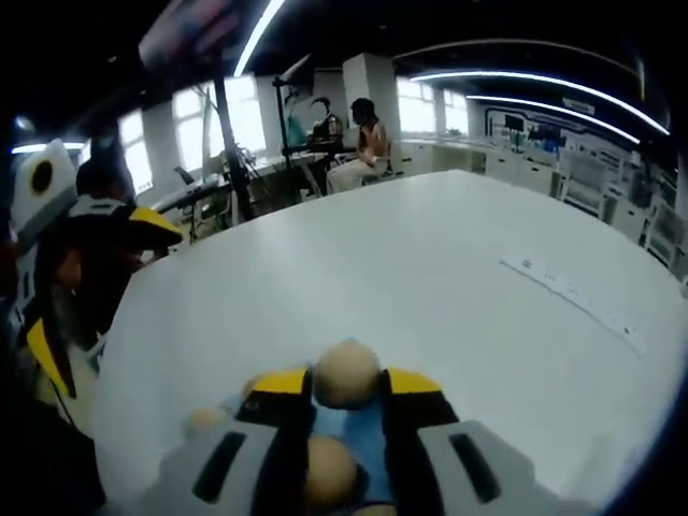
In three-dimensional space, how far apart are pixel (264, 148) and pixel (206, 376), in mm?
about 4539 millimeters

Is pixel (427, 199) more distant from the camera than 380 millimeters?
yes

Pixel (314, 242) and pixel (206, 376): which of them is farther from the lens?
pixel (314, 242)

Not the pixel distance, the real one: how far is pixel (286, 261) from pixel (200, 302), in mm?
about 137 millimeters

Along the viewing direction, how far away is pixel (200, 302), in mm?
about 253 millimeters

